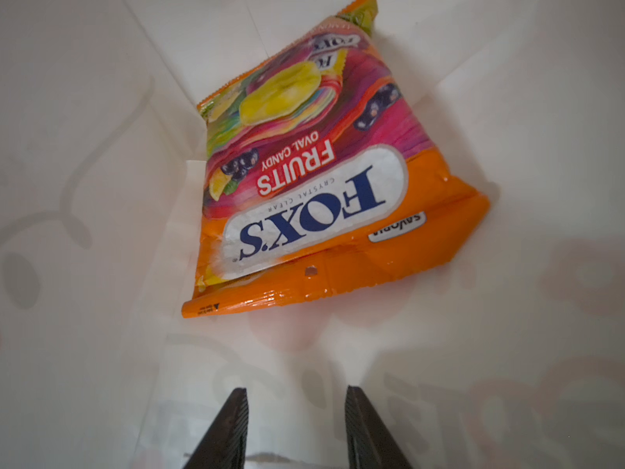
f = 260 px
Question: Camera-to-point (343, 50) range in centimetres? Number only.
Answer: 14.9

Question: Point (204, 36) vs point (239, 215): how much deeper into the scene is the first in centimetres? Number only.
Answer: 2.5

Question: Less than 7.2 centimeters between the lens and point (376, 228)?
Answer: nope

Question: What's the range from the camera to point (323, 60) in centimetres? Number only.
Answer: 15.3

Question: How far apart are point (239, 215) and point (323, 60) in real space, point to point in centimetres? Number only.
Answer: 9.3

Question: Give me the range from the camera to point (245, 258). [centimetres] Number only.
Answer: 14.6

